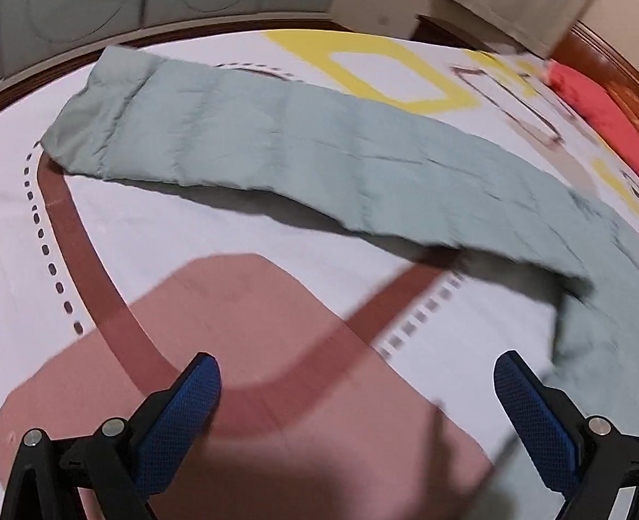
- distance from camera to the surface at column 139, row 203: 15.6 centimetres.
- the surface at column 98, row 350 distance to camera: 11.3 centimetres.
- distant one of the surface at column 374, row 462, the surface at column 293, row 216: The surface at column 293, row 216.
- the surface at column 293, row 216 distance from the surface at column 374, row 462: 12.5 centimetres.
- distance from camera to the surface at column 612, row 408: 15.2 centimetres.
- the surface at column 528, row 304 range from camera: 19.3 centimetres.
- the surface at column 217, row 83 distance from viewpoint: 21.0 centimetres.
